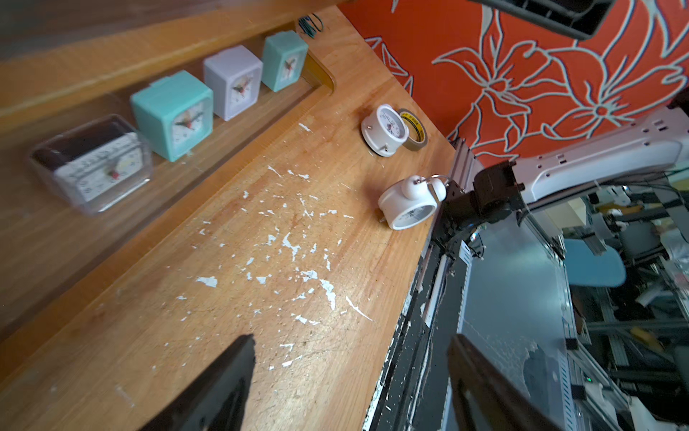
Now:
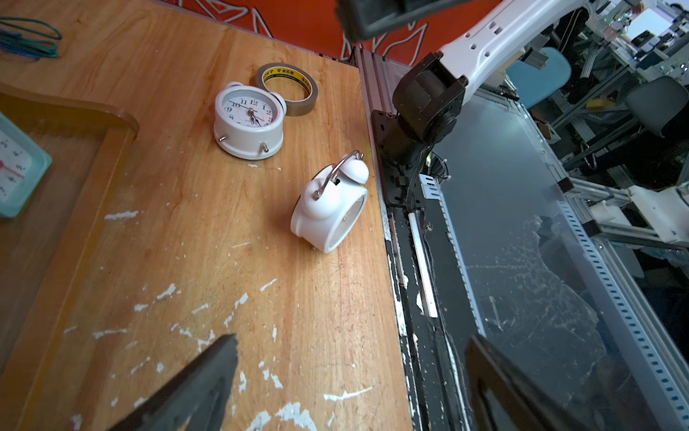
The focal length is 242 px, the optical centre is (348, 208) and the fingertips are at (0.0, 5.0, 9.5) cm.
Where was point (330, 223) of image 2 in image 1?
[408, 205]
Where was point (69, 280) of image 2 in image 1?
[280, 134]
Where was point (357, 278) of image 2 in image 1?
[394, 259]
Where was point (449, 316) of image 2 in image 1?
[437, 333]
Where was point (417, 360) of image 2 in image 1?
[404, 337]
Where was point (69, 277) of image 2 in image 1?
[281, 133]
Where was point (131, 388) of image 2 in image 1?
[270, 203]
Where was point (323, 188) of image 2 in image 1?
[421, 181]
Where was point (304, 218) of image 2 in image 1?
[396, 193]
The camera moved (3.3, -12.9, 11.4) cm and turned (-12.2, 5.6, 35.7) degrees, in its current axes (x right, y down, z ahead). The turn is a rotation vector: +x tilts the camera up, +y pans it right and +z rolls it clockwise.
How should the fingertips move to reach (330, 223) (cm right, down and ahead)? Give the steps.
In image 1: (408, 205)
Lens distortion: small
Corrected for the turn = (408, 205) rotated by (12.2, -5.6, -35.7) degrees = (358, 128)
Shift in y = 128 − 223 = -95 px
Pixels from centre = 128 − 208 = -80 px
Depth = (focal length × move down − pixels from centre × move ahead) / shift = (242 × (-12.9) − (-80) × 11.4) / (-95) = (-3121.8 − (-912)) / (-95) = -2209.8 / (-95) = 23.3 cm
Right of the camera ≈ -1.8 cm
Down from the camera ≈ 1.3 cm
From the fingertips = (right, down, depth) − fingertips = (-1.8, 1.3, 23.3) − (0.0, 5.0, 9.5) = (-1.8, -3.7, 13.8) cm
Between the fingers? no
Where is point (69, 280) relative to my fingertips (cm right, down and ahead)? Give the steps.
In image 1: (280, 134)
Lens distortion: small, but non-square pixels can throw off triangulation
Depth ≈ 18.5 cm
Right of the camera ≈ -21.4 cm
Down from the camera ≈ 5.2 cm
From the fingertips = (right, down, depth) − fingertips = (-21.4, 5.2, 18.5) − (0.0, 5.0, 9.5) = (-21.4, 0.2, 9.0) cm
Between the fingers? no
